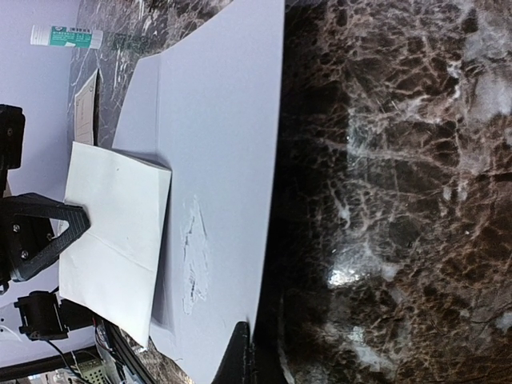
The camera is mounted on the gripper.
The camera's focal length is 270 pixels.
Assuming grippers parked at each side edge of the image and the closer one picks things up, will the left gripper pick up the envelope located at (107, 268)?

Yes.

Which border of the image, left or right, is nearer to the envelope?

Left.

